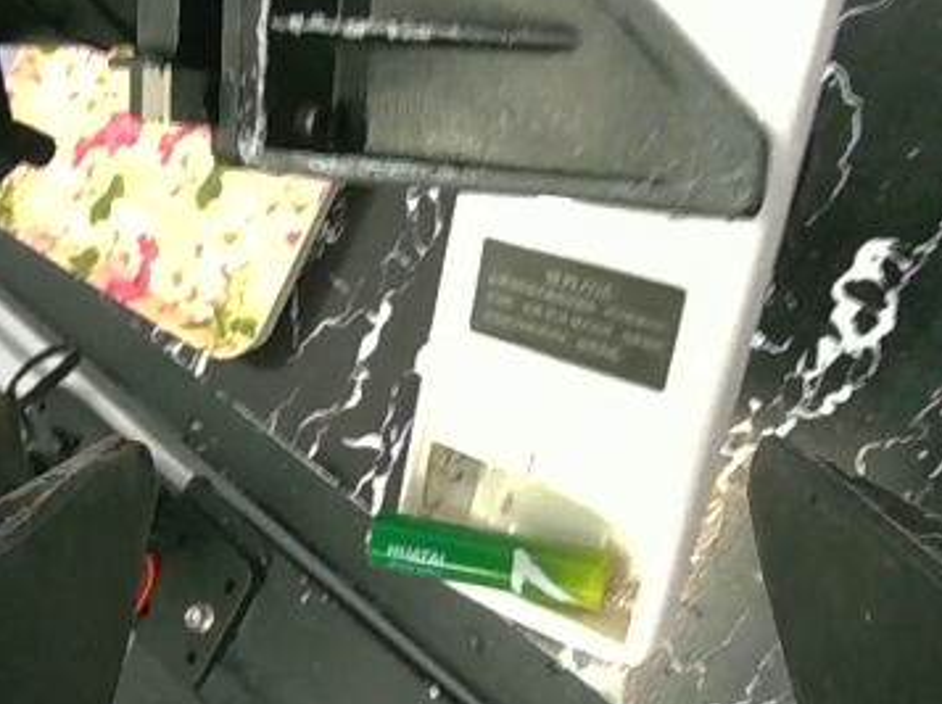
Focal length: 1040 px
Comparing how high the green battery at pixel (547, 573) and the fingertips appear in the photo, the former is lower.
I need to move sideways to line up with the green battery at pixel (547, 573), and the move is 1.6 cm to the right.
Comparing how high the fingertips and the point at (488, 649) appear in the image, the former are higher.
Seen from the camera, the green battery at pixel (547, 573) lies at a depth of 17.7 cm.
